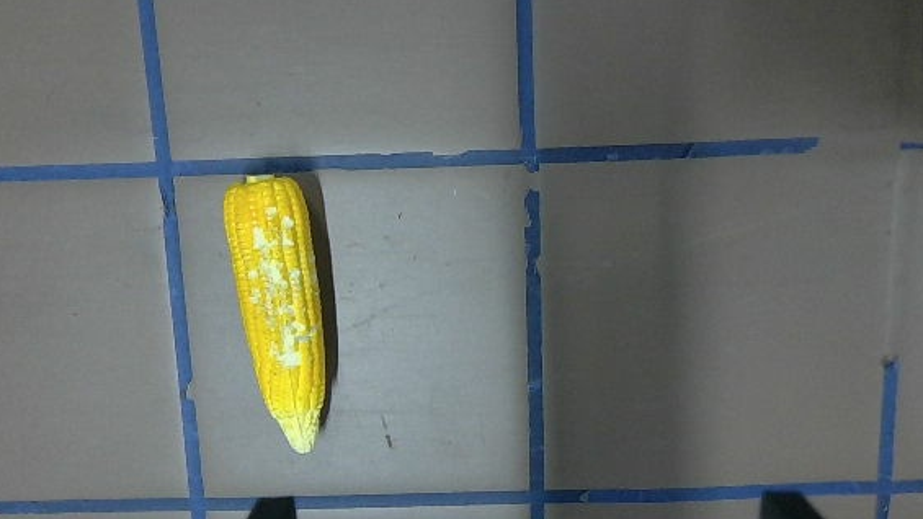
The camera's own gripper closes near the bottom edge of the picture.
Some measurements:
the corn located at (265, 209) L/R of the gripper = left
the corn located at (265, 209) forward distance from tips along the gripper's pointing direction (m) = 0.295
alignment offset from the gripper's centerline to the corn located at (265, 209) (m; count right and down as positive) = [-0.132, -0.043]
